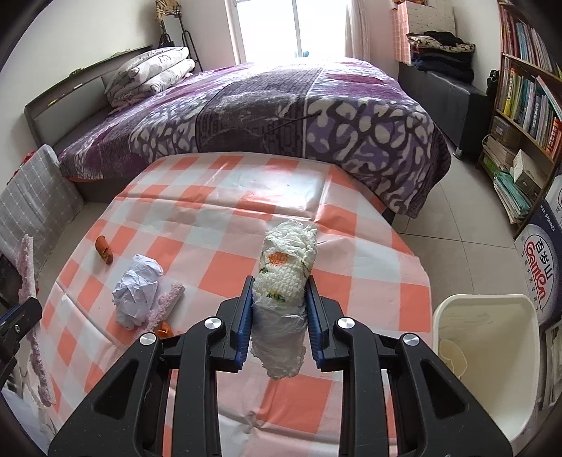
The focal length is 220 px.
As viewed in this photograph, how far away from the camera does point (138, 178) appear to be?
0.44 metres

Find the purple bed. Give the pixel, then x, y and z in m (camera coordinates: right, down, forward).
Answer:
[281, 116], at (0.001, -0.229, 0.398)

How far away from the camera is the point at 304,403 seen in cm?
14.5

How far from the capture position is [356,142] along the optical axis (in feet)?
1.23

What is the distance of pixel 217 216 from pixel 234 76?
87.7 centimetres

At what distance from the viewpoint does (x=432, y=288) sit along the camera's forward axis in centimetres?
44.4

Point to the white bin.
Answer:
[488, 352]

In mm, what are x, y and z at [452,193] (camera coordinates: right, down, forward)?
(689, -143, 659)

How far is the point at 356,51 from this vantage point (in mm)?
1470

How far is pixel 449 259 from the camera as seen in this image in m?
0.49

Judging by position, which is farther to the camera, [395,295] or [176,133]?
[176,133]

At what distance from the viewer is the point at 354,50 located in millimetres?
1471

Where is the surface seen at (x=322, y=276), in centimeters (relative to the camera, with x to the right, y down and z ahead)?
(4.4, 5.0, 22.7)

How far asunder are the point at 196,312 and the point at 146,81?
1.70 m

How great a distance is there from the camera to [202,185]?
0.35m

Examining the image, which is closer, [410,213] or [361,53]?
[410,213]

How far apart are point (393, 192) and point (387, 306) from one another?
10.50 inches

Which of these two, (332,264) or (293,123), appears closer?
(332,264)

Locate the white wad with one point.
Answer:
[285,292]

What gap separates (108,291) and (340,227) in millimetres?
350

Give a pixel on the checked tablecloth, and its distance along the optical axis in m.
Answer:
[225,267], 0.251 m
